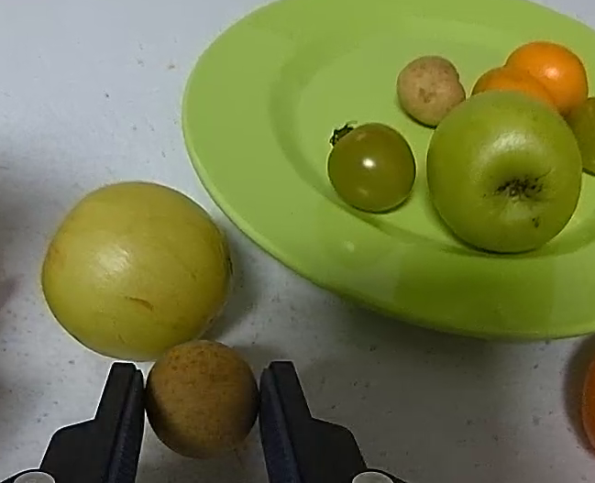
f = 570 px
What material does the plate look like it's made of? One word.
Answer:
Plastic
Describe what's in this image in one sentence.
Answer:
A black two-finger gripper is around a small round brown item next to a yellow-green fruit on a white surface, with a green plate of assorted fruit behind.
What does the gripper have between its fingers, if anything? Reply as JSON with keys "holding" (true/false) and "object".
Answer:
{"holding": true, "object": "small round brown fruit-like item"}
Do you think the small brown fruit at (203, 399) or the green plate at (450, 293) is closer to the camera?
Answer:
The small brown fruit.
